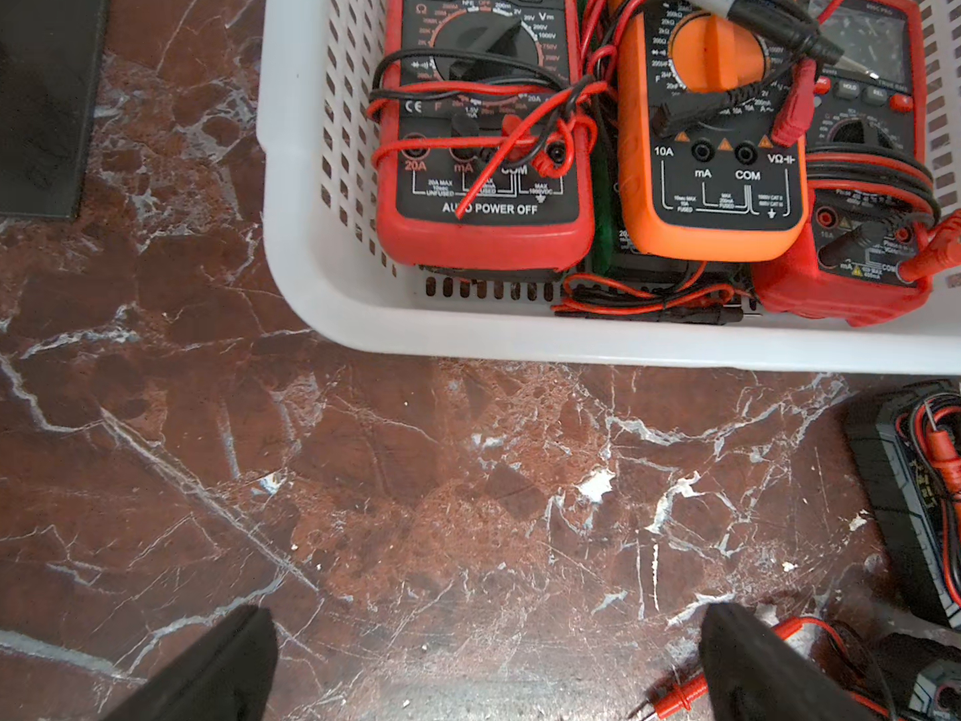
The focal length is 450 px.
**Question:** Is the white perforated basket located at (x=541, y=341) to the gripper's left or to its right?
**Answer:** right

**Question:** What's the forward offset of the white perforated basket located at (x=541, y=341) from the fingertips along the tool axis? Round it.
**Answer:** 3 in

